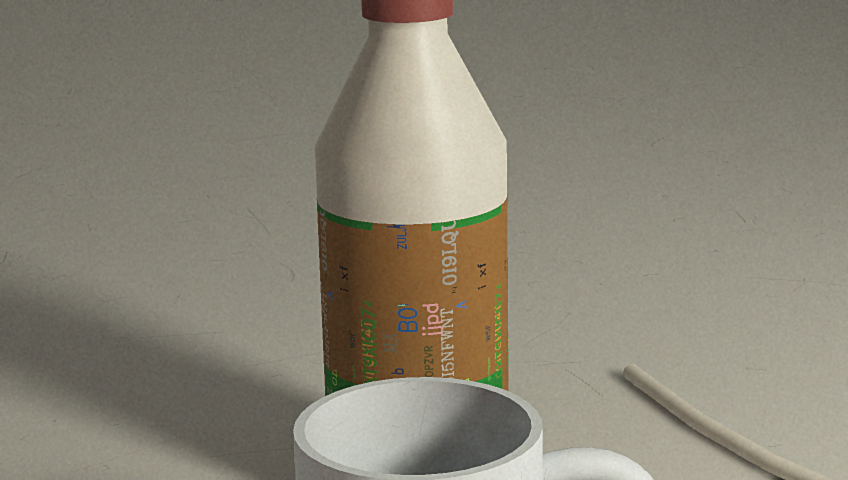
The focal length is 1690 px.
depth diff the surface at x=305, y=23 - the surface at x=444, y=173 = 945 millimetres.
the surface at x=499, y=150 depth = 557 millimetres.
camera depth of the surface at x=318, y=407 = 475 millimetres.
the surface at x=82, y=28 depth estimate = 1486 millimetres.
